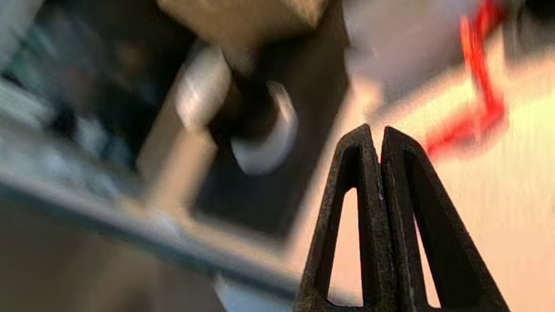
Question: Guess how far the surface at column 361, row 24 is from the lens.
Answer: Somewhere near 60.6 cm.

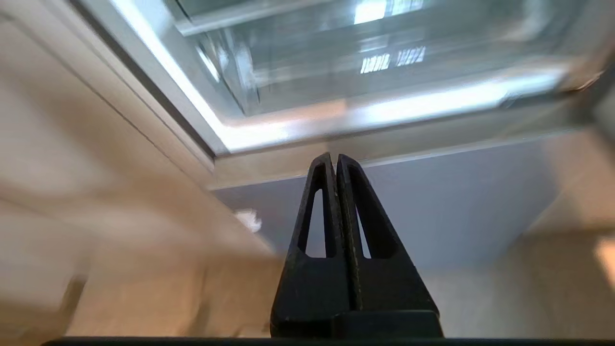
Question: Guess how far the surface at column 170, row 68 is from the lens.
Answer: Somewhere near 40.5 cm.

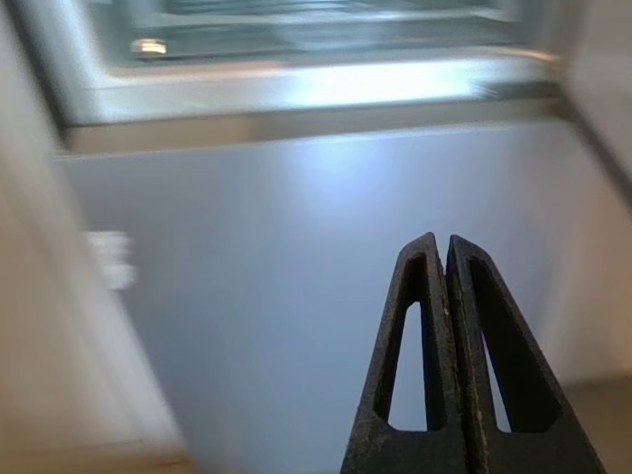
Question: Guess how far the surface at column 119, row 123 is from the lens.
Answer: Somewhere near 70.9 cm.

